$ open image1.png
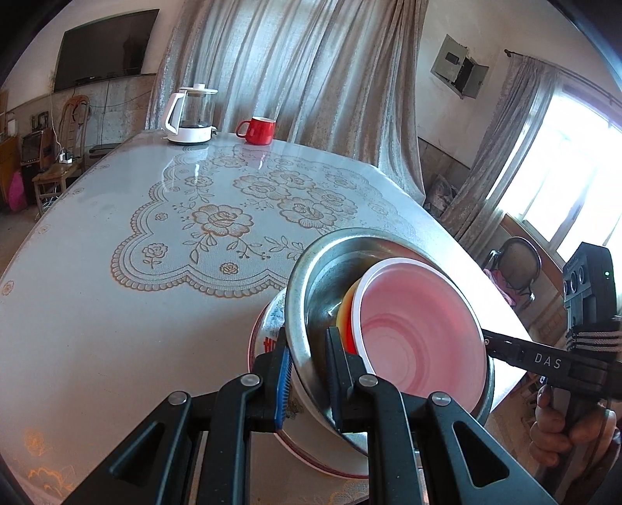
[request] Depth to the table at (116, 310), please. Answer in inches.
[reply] About 6.7 inches
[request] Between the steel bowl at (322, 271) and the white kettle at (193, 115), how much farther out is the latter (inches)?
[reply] About 13.1 inches
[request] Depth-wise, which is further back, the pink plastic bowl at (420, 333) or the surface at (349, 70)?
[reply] The surface at (349, 70)
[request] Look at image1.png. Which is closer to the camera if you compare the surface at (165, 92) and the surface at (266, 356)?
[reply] The surface at (266, 356)
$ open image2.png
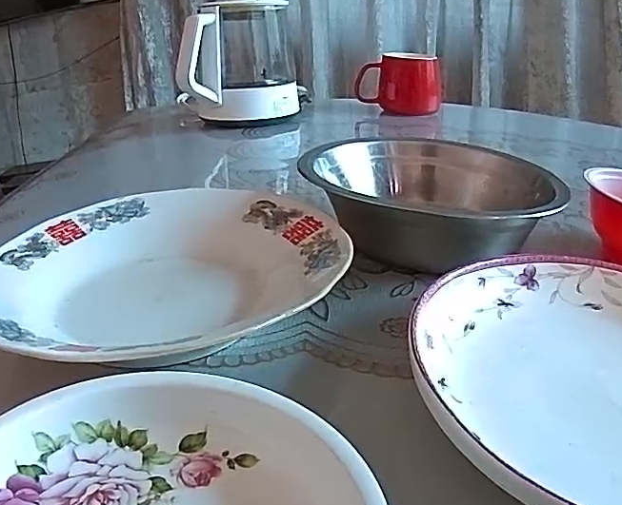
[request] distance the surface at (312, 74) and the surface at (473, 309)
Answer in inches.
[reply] About 68.7 inches
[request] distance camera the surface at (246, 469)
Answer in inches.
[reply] About 7.4 inches
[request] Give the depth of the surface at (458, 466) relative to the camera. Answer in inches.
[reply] About 8.0 inches
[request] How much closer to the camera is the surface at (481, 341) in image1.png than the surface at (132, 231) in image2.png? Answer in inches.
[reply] 8.5 inches
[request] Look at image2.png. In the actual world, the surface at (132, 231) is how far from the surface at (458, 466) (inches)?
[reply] About 9.7 inches
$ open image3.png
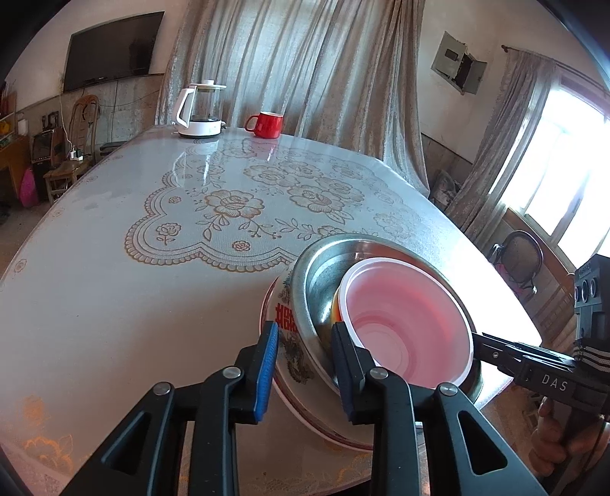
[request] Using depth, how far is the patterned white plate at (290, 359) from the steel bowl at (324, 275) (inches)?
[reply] About 2.8 inches
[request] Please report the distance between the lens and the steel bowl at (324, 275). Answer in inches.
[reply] About 7.2 inches
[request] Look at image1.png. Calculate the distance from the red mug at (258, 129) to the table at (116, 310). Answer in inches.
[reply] About 26.5 inches
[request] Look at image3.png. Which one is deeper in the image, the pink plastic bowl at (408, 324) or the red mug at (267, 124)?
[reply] The red mug
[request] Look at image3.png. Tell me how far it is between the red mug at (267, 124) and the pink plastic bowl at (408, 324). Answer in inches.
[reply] About 28.5 inches
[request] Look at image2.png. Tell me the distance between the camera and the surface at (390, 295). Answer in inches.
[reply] About 12.8 inches
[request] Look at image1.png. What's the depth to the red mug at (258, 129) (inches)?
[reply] About 25.3 inches
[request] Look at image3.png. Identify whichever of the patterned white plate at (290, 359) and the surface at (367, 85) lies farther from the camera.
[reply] The surface at (367, 85)
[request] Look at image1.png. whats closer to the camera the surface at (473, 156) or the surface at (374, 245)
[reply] The surface at (374, 245)
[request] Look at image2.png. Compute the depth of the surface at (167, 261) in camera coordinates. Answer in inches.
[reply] About 13.5 inches
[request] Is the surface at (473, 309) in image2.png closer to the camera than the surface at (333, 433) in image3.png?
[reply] No
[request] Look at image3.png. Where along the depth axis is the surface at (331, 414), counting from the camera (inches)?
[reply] About 4.6 inches
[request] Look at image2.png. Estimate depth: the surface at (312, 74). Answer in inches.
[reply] About 75.3 inches
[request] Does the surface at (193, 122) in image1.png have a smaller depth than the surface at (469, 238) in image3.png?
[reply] Yes
